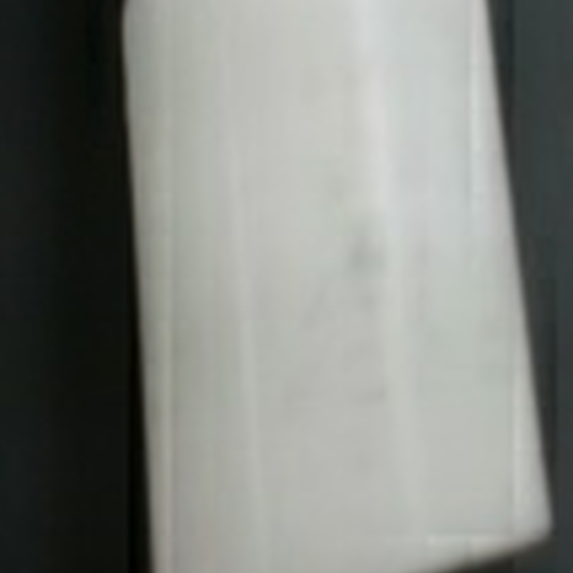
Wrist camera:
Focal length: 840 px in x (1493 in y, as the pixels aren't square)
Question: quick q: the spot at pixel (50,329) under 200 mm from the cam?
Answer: yep

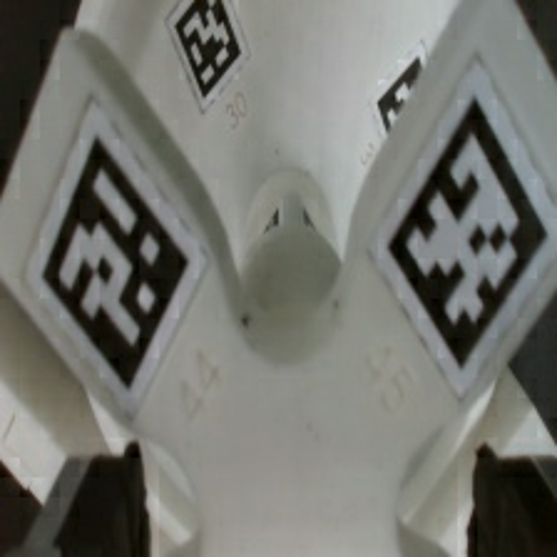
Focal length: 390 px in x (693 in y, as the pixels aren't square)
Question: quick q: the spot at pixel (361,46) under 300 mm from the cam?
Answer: yep

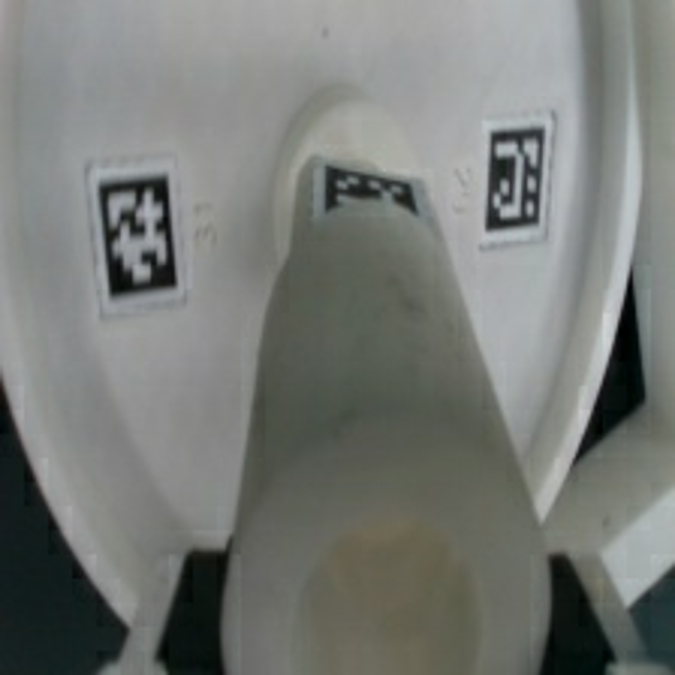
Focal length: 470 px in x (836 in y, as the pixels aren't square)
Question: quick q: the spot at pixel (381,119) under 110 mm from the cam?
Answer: nope

